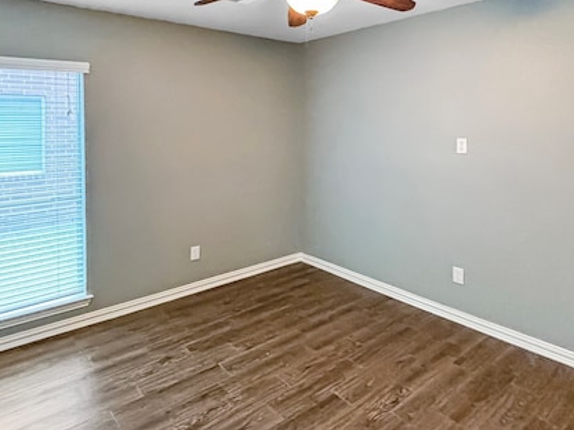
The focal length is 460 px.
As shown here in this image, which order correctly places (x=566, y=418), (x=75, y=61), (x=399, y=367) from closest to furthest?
(x=566, y=418) → (x=399, y=367) → (x=75, y=61)

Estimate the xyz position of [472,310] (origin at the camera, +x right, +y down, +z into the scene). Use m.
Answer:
(1.41, 0.73, 3.45)

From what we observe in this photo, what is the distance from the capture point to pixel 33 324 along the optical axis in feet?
10.7

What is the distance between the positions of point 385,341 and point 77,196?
251 cm

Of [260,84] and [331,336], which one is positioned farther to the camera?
[260,84]

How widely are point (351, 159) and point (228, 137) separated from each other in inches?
46.4

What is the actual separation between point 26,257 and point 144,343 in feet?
3.38

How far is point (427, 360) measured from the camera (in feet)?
9.68

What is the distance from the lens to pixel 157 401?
249 centimetres

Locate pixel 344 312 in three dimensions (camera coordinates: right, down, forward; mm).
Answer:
(472, 806, 3735)

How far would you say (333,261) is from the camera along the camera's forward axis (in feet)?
15.4

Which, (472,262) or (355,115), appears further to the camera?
(355,115)

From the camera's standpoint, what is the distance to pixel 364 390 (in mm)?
2591

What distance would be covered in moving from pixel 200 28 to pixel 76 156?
5.06 ft

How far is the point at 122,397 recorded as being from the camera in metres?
2.54

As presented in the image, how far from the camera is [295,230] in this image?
5.01 meters

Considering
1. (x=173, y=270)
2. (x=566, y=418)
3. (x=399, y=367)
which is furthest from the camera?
(x=173, y=270)

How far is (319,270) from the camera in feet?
15.6

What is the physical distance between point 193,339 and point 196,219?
4.15ft

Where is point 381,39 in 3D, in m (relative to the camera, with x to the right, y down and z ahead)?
(0.80, -1.48, 4.00)

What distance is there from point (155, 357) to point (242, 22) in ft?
8.94

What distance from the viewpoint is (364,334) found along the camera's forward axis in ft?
10.9
